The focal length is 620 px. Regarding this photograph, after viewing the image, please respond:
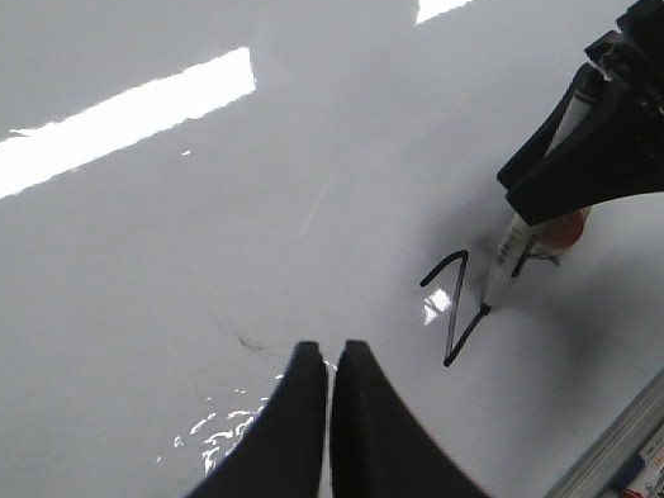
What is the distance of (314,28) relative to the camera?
1.140ft

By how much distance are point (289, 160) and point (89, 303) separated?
0.12 meters

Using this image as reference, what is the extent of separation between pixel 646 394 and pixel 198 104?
30.3 cm

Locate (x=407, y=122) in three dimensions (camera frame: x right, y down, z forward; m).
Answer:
(0.044, -0.073, 0.357)

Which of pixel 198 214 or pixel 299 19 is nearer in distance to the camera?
pixel 198 214

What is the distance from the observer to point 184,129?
29.9cm

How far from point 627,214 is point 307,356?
371 mm

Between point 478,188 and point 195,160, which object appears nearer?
point 195,160

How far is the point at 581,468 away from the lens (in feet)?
1.12

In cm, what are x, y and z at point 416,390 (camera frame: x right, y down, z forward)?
(4.2, 7.0, 31.4)

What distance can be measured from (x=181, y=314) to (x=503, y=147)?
0.22m

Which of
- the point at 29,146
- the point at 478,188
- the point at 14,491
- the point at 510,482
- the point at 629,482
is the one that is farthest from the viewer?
the point at 629,482

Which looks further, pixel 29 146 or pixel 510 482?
pixel 510 482

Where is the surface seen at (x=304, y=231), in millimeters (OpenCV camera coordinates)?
(-14, -9, 312)

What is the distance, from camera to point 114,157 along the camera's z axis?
28.2 centimetres

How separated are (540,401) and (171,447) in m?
0.20

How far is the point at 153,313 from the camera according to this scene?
27.2cm

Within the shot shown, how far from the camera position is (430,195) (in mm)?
350

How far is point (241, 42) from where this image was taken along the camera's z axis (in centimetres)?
32.5

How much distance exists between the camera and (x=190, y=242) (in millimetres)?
286

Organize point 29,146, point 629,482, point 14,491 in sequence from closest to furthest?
point 14,491, point 29,146, point 629,482

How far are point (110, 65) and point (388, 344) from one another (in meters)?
0.19

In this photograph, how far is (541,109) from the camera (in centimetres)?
40.7
